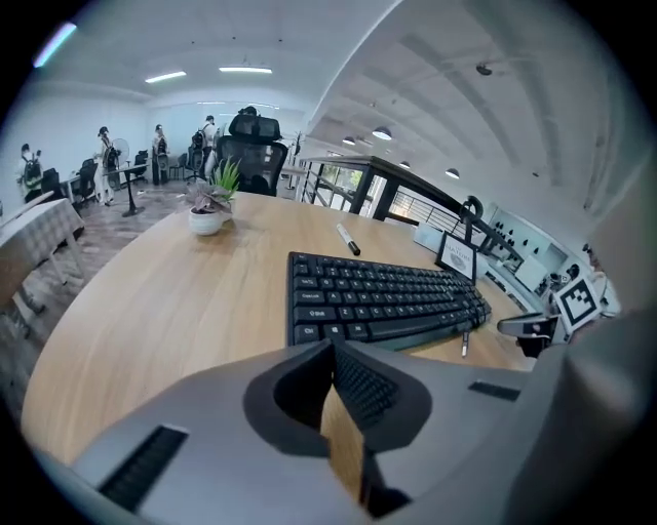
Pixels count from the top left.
Point to the keyboard. -> (382, 299)
Pixel (470, 225) is how far from the camera? -> That's 64 cm.
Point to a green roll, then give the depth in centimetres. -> No green roll in view, so I can't say.
From where this photo was taken, how far away is pixel (274, 311)? -> Depth: 16 cm.
